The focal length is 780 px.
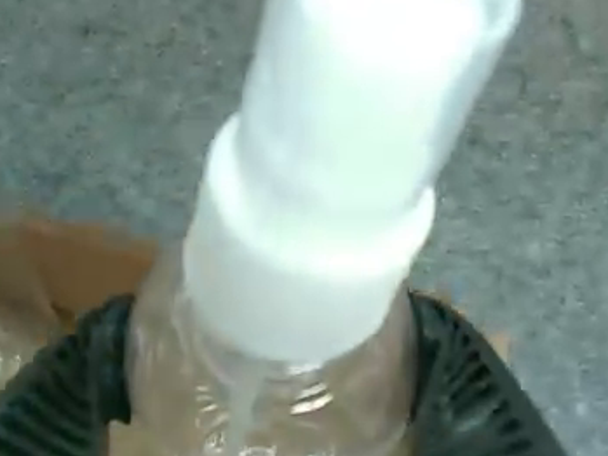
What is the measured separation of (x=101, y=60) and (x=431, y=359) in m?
0.19

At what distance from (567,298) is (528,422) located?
138 millimetres

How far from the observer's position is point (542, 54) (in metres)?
0.27

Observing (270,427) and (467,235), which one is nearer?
(270,427)

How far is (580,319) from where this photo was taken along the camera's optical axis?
8.65 inches

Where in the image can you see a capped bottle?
(323,204)

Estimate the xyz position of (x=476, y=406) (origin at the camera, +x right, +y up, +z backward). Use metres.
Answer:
(0.021, -0.021, -0.097)

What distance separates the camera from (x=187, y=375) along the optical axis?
0.10 m

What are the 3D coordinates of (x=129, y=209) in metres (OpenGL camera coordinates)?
(-0.051, 0.005, -0.229)

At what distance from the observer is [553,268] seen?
22.7 centimetres

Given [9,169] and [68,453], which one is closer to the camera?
[68,453]

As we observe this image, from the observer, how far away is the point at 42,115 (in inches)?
9.62

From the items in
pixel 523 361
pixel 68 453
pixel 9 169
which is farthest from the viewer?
pixel 9 169

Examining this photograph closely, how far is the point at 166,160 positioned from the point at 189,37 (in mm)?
51

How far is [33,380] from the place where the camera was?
0.10m

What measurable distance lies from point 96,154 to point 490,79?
0.428 feet

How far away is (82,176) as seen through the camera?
23.4cm

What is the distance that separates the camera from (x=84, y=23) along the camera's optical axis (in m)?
0.26
